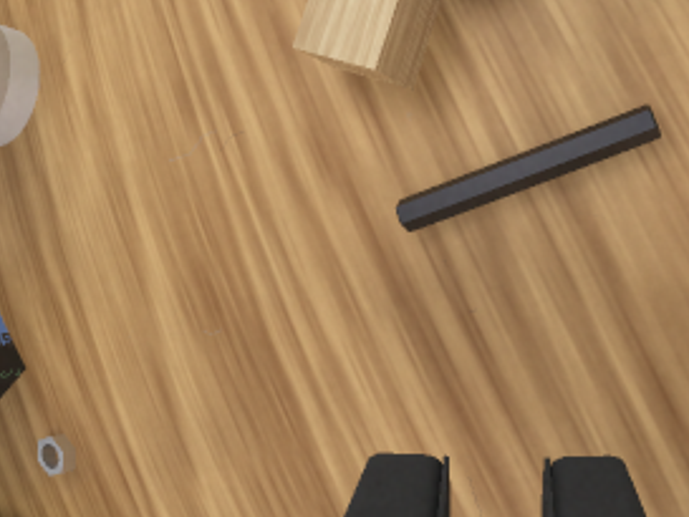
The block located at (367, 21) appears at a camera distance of 200 mm.
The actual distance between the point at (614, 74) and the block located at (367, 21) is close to 65 mm.
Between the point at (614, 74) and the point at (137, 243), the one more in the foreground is the point at (614, 74).
